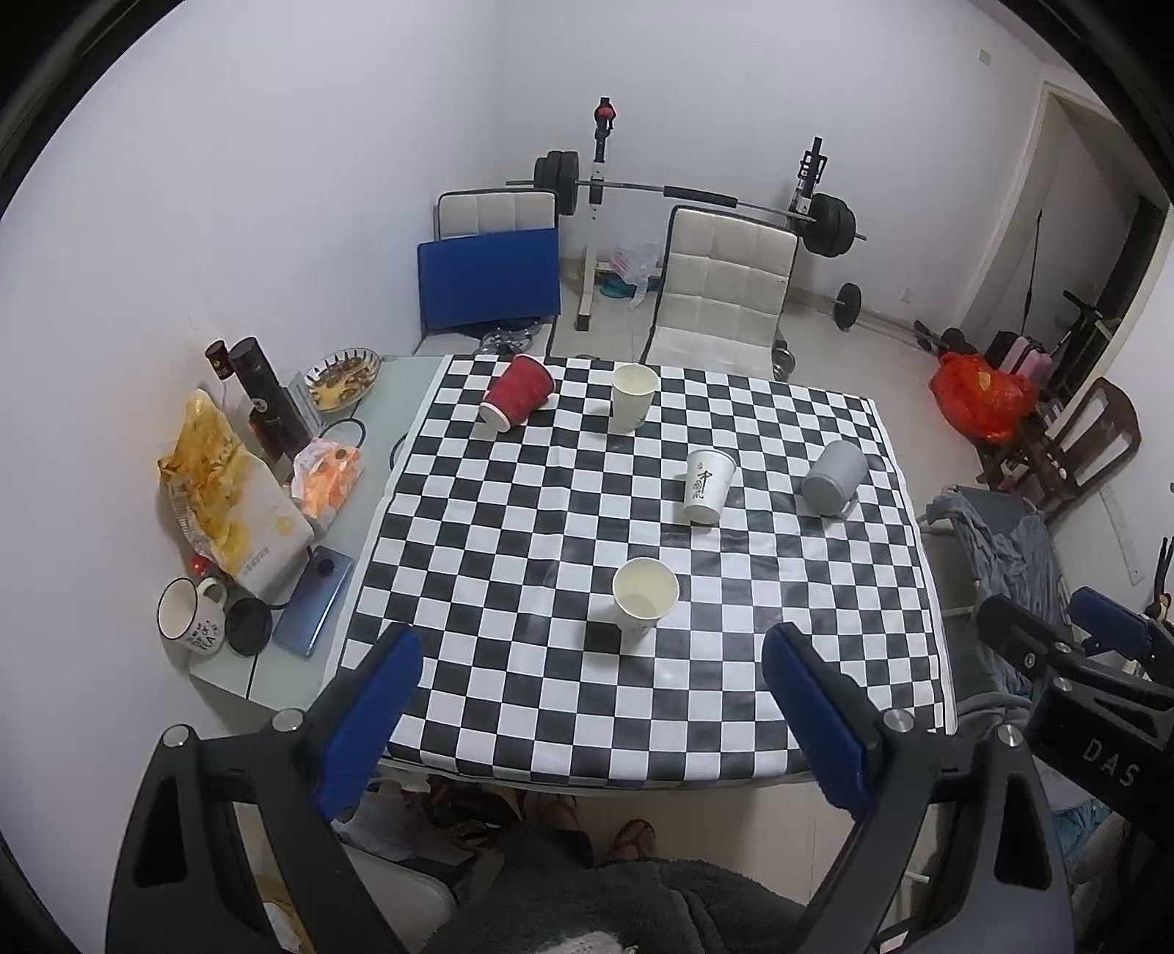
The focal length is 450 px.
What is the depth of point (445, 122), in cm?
107.9
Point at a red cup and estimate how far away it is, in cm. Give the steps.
Pixel: (517, 391)
Edges: (488, 428), (542, 364)
Size in the image = √((542 - 488)² + (428 - 364)²) = 84 px
True size ≈ 13.7 cm
Distance = focal length · true size / size in the image = 450 · 13.7 / 84 = 73.4 cm
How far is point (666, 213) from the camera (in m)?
2.068
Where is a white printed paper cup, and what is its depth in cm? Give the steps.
Pixel: (708, 485)
Edges: (705, 525), (713, 449)
Size in the image = √((713 - 705)² + (525 - 449)²) = 76 px
True size ≈ 11.1 cm
Distance = focal length · true size / size in the image = 450 · 11.1 / 76 = 65.7 cm
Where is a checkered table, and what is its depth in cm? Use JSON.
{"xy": [513, 558], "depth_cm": 60.7}
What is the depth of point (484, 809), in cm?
89.7
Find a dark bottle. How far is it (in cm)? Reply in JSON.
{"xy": [264, 401], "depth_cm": 53.5}
